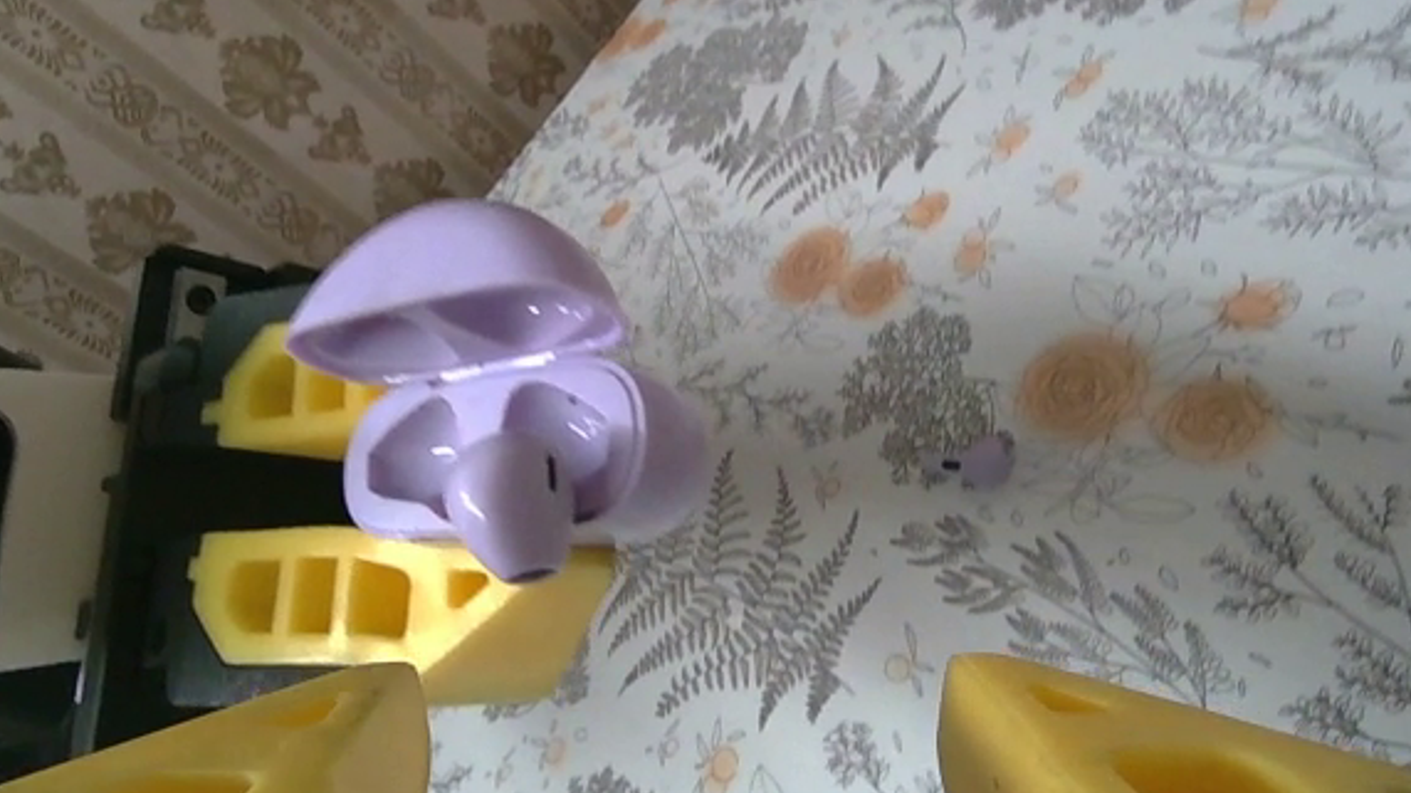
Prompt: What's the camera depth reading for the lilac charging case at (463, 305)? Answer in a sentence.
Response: The distance from the camera to the lilac charging case at (463, 305) comes out to 0.111m.

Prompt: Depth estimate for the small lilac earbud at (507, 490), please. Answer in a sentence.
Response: In camera coordinates, the small lilac earbud at (507, 490) has a depth of 0.104m.

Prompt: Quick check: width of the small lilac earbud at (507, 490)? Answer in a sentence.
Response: Edge to edge, the small lilac earbud at (507, 490) spans 0.014m.

